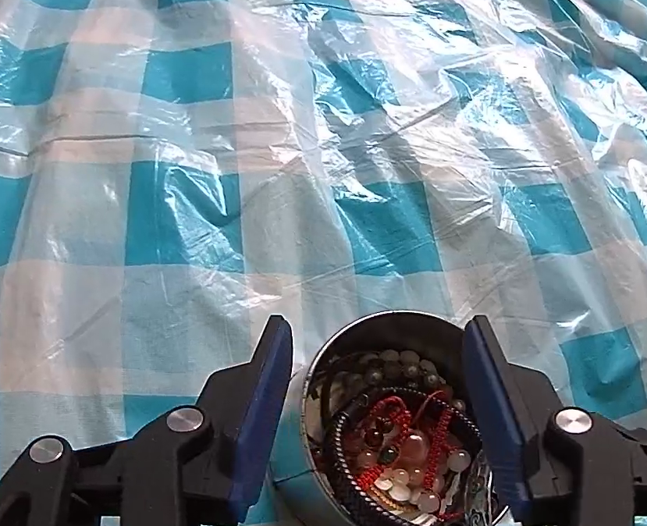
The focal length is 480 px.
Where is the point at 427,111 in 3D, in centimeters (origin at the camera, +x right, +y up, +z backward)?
(6.9, 10.1, -30.5)

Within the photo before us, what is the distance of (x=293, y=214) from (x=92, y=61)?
0.160 metres

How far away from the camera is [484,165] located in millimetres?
295

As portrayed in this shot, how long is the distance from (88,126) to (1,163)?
0.172ft

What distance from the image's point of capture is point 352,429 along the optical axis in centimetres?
17.8

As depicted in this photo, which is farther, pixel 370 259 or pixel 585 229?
pixel 585 229

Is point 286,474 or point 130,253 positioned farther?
point 130,253

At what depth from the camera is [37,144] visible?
0.701 ft

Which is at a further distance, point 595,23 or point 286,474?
point 595,23

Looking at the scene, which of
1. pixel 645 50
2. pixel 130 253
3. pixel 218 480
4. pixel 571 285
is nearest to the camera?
pixel 218 480

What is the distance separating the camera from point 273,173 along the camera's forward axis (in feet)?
0.800

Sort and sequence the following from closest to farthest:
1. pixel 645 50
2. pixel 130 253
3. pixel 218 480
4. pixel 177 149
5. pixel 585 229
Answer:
pixel 218 480
pixel 130 253
pixel 177 149
pixel 585 229
pixel 645 50

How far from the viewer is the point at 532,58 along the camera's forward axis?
37.0cm

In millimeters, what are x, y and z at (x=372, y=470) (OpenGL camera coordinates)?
(18, -83, -178)

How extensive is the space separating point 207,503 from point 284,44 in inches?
12.01

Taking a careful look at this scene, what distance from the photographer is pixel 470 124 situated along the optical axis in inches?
12.37

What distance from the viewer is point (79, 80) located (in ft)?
0.783

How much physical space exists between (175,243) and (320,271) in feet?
0.229

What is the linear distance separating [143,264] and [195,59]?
0.152 m

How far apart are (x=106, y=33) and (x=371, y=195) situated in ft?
0.687

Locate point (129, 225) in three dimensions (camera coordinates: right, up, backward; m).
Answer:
(-0.088, 0.015, -0.204)

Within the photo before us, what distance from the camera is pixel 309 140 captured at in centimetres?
26.7

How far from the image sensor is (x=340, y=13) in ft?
1.167
